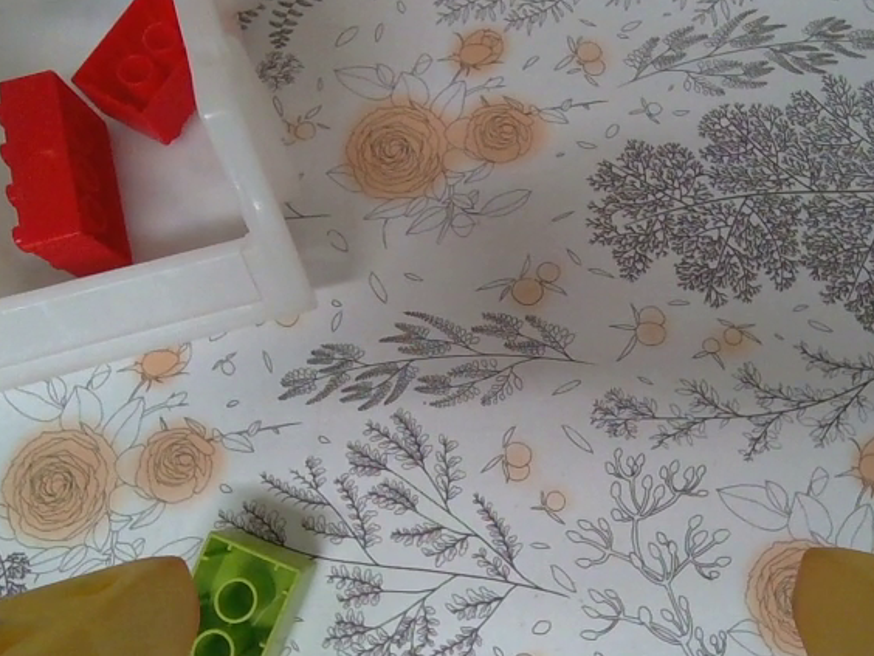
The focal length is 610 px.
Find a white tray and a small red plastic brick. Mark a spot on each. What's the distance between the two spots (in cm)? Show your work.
White tray: at (217, 269), depth ≈ 18.4 cm
Small red plastic brick: at (62, 191), depth ≈ 19.8 cm
Gap across the image ≈ 6.5 cm
Depth gap = 19.8 - 18.4 = 1.4 cm
Straight-line distance = sqrt(gap across the image^2 + depth gap^2) = sqrt(6.5^2 + 1.4^2) = 6.6 cm
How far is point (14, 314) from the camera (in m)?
0.18
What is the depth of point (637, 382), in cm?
21.9
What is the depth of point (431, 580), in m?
0.20
